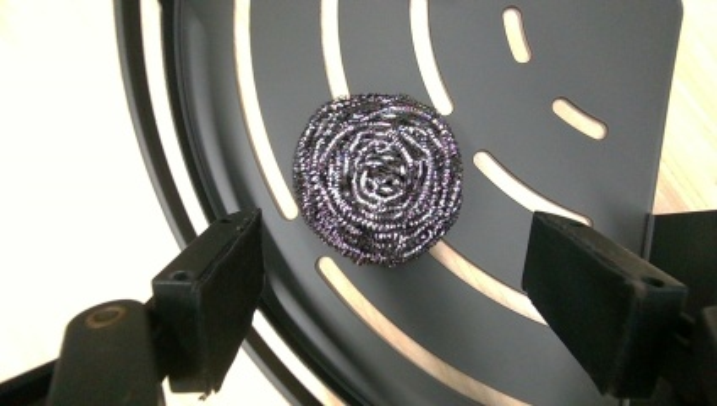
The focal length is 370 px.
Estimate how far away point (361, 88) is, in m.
0.163
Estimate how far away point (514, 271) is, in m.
0.155
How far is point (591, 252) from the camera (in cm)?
7.3
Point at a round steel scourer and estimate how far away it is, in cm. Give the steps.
Location: (377, 158)
Edges: (377, 95), (377, 263)
Size in the image = 263 - 95 = 168 px
Real size: about 5.8 cm
Depth = focal length * real size / size in the image = 370 * 5.8 / 168 = 12.8 cm
